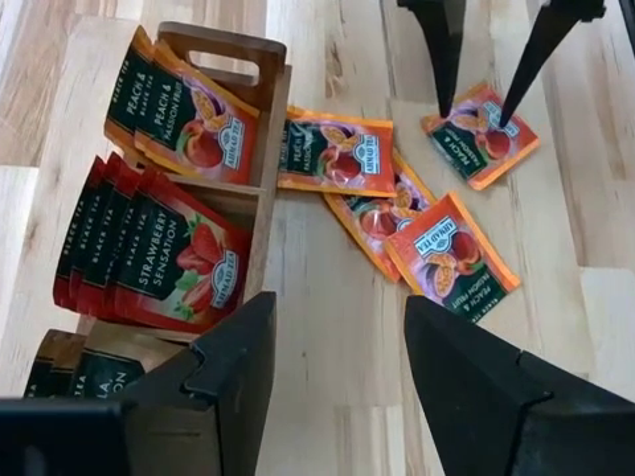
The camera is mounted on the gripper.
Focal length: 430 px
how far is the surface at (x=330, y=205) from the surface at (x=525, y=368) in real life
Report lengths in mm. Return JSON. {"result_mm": 211}
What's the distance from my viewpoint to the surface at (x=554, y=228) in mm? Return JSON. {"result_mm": 303}
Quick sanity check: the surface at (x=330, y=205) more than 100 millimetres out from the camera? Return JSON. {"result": true}
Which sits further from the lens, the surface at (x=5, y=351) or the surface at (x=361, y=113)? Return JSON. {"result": "surface at (x=361, y=113)"}
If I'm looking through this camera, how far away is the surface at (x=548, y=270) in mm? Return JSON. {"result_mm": 291}
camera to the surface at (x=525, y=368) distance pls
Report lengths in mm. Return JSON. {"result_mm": 69}
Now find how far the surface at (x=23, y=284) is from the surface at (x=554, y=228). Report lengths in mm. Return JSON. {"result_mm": 339}
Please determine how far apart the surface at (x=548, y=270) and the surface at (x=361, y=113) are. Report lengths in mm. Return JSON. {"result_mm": 168}
